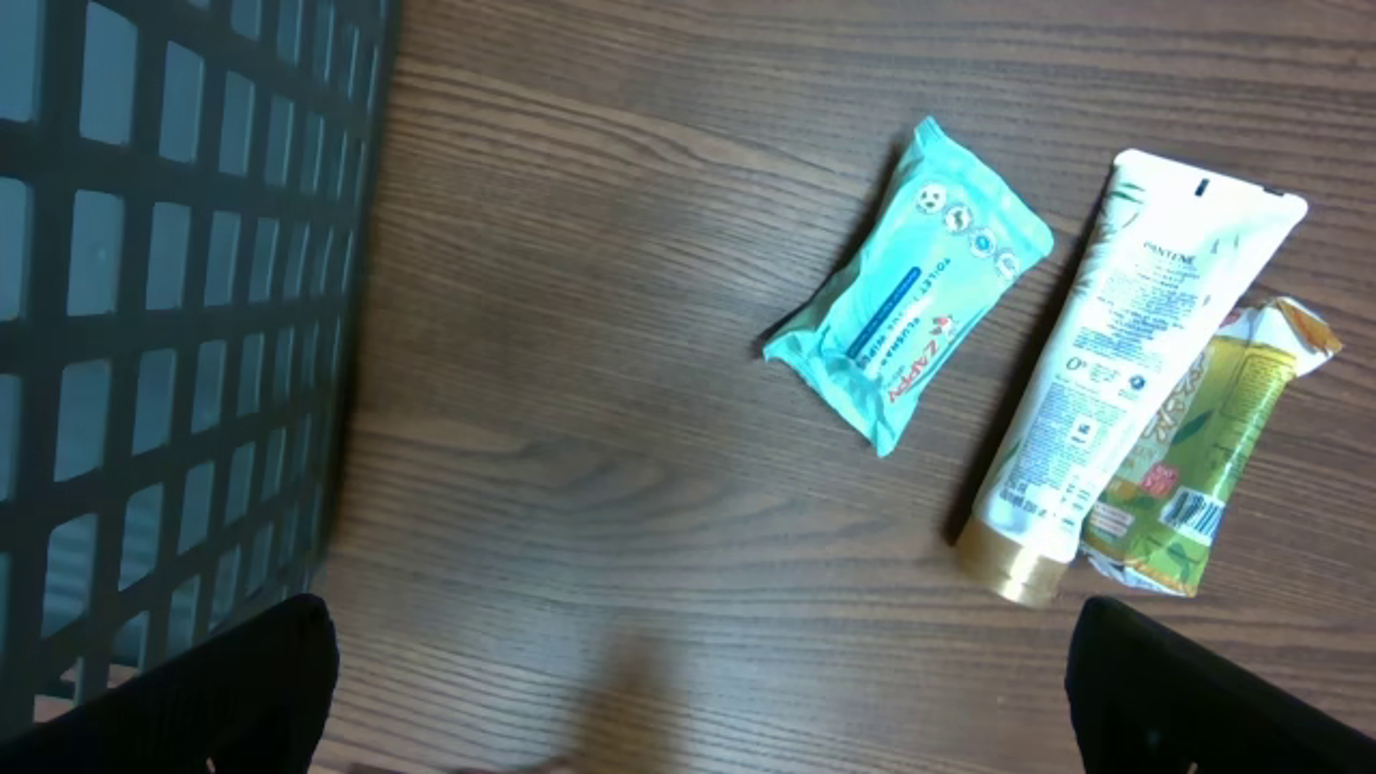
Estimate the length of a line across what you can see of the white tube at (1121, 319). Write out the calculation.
Real size ≈ 20.8 cm
Endpoints: (963, 561), (1217, 175)
Size in pixels = √((1217 - 963)² + (561 - 175)²) = 462 px
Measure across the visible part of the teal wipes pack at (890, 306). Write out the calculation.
Real size ≈ 12.3 cm
Endpoints: (821, 394), (995, 175)
Size in pixels = √((995 - 821)² + (394 - 175)²) = 280 px
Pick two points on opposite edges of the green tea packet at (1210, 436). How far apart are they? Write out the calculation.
Real size ≈ 14.0 cm
Endpoints: (1124, 583), (1291, 300)
Size in pixels = √((1291 - 1124)² + (583 - 300)²) = 329 px
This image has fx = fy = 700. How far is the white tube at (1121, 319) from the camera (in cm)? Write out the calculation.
Depth = focal length × real size / size in pixels = 700 × 20.8 / 462 = 31.5 cm
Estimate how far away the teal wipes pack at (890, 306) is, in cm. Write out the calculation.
Depth = focal length × real size / size in pixels = 700 × 12.3 / 280 = 30.8 cm
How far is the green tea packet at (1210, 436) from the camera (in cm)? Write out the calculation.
Depth = focal length × real size / size in pixels = 700 × 14.0 / 329 = 29.8 cm
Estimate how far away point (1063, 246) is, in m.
0.34
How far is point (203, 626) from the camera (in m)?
0.22
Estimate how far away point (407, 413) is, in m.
0.35
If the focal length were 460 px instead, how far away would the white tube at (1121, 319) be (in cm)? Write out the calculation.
Depth = focal length × real size / size in pixels = 460 × 20.8 / 462 = 20.7 cm
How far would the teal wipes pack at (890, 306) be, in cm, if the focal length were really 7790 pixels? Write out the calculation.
Depth = focal length × real size / size in pixels = 7790 × 12.3 / 280 = 342.2 cm
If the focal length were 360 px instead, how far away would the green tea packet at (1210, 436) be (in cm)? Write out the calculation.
Depth = focal length × real size / size in pixels = 360 × 14.0 / 329 = 15.3 cm
